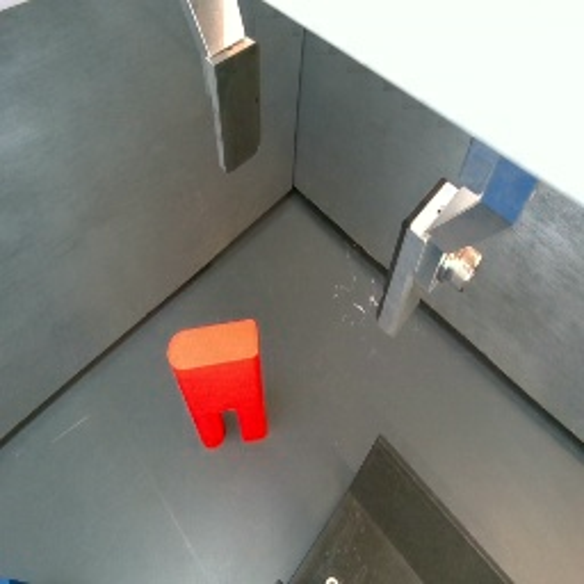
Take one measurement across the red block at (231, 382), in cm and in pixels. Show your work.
Physical size ≈ 5.0 cm
Edge pixels: (180, 391), (261, 378)
Size in the image = √((261 - 180)² + (391 - 378)²) = 82 px
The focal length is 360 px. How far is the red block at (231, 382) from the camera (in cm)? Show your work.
Distance = focal length × physical size / size in the image = 360 × 5.0 / 82 = 22.0 cm
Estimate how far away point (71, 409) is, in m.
0.297
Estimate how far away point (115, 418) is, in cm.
29.4
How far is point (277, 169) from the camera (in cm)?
39.7
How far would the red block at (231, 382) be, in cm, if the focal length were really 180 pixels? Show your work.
Distance = focal length × physical size / size in the image = 180 × 5.0 / 82 = 11.0 cm
